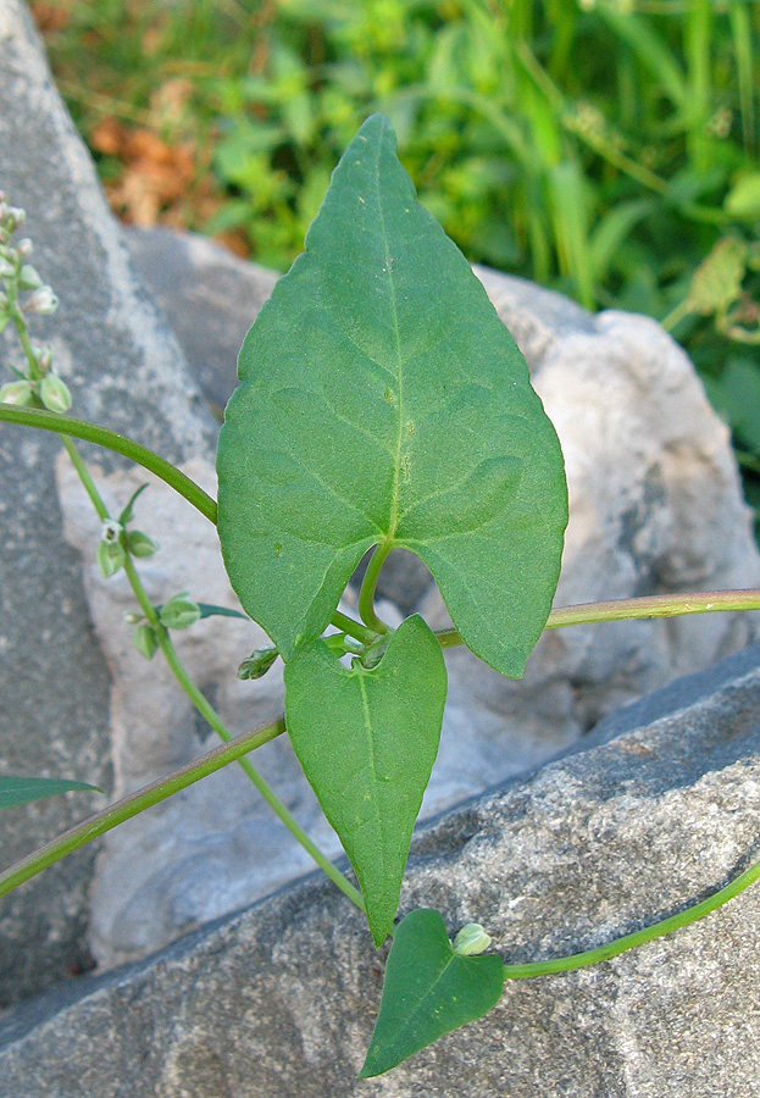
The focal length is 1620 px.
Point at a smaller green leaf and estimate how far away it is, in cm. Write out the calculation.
Position in the image: (428, 991)
Endpoints: (370, 1077), (453, 949)
Size in pixels = sqrt((453 - 370)**2 + (1077 - 949)**2) = 153 px
True size ~ 1.7 cm
Distance = focal length * true size / size in pixels = 1620 * 1.7 / 153 = 18.0 cm
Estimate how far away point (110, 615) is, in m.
0.27
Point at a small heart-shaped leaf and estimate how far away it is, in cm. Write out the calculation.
Position in the image: (371, 750)
Endpoints: (376, 943), (398, 628)
Size in pixels = sqrt((398 - 376)**2 + (943 - 628)**2) = 316 px
True size ~ 3.5 cm
Distance = focal length * true size / size in pixels = 1620 * 3.5 / 316 = 17.9 cm
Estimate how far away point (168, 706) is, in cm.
27.2
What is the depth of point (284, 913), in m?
0.21
